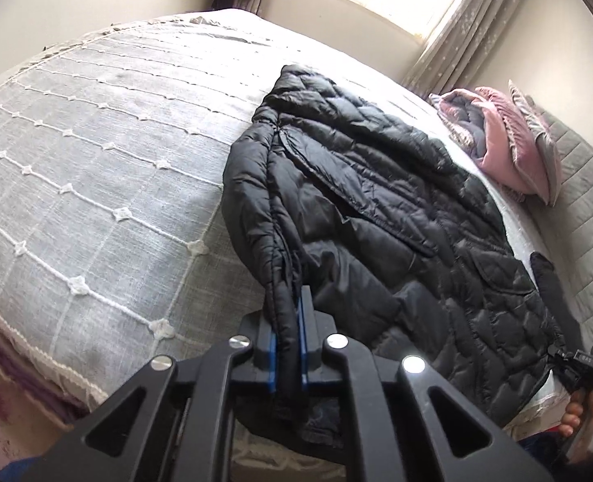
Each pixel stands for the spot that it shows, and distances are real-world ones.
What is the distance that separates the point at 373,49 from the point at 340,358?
2.767 meters

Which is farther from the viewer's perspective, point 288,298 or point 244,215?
point 244,215

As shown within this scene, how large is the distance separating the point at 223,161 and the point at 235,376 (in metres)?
0.235

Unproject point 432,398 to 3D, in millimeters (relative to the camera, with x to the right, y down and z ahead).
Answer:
(39, 44, 53)

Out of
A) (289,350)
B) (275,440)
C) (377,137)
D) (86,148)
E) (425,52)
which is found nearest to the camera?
(289,350)

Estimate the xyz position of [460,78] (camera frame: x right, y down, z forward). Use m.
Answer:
(1.739, -1.668, 1.793)

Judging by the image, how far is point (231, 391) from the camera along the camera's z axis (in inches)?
2.39

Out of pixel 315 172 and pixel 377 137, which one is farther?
pixel 377 137

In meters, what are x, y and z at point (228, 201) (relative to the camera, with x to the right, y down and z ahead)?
(-0.043, -0.025, 0.155)

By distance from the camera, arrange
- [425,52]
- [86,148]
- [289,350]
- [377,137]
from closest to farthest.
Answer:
[289,350] → [86,148] → [377,137] → [425,52]

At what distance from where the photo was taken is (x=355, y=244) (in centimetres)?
22.3

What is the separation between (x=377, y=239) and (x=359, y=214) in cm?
3.2

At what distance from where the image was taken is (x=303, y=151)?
25.4cm

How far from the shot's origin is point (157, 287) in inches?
6.17

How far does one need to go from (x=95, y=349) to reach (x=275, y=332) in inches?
5.09

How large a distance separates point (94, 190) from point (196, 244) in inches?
4.50

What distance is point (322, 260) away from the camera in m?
0.195

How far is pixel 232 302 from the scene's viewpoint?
6.84 inches

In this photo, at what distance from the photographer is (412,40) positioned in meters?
1.723

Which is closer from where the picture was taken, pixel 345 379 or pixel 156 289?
pixel 345 379

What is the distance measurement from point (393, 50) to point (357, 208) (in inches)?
103.84

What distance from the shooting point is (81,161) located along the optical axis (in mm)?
175

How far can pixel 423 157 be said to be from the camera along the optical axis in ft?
1.195
